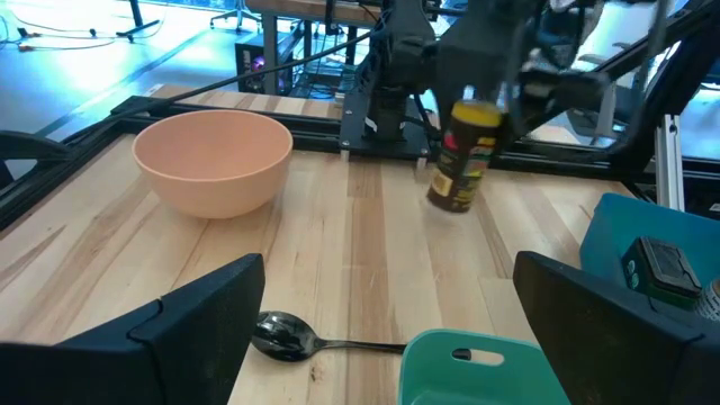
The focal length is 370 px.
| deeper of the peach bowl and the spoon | The peach bowl |
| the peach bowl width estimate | 5.3 inches |
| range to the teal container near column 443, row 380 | 9.5 inches |
